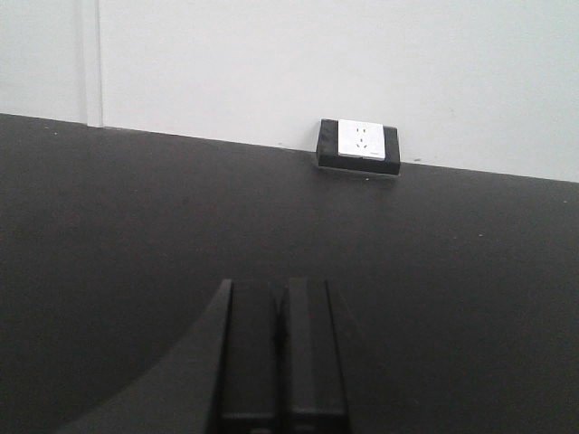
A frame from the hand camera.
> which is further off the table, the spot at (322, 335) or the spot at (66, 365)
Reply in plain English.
It's the spot at (322, 335).
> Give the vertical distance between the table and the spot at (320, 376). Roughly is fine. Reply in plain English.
It's 190 millimeters up.
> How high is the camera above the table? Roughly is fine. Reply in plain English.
It's 250 millimeters up.
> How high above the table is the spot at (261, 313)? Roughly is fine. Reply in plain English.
It's 186 millimeters up.
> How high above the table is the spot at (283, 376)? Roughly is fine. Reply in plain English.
It's 188 millimeters up.
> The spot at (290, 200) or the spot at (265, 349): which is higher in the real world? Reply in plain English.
The spot at (265, 349) is higher.
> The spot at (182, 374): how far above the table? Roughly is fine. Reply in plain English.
Its height is 190 millimeters.
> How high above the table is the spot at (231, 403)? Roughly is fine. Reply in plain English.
Its height is 187 millimeters.
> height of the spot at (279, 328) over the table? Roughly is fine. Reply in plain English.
Its height is 186 millimeters.
